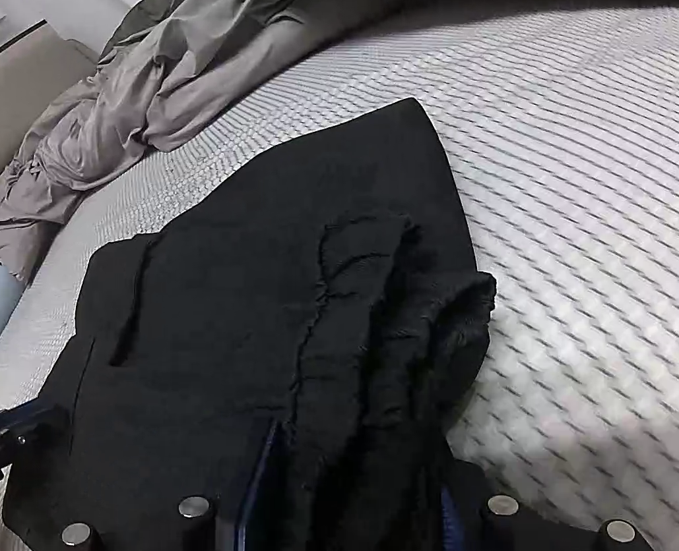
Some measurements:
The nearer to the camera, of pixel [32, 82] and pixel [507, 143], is pixel [507, 143].
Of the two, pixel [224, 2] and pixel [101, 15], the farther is pixel [101, 15].
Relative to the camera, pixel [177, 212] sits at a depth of 42.5cm.
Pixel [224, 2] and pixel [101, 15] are 168.6cm apart.
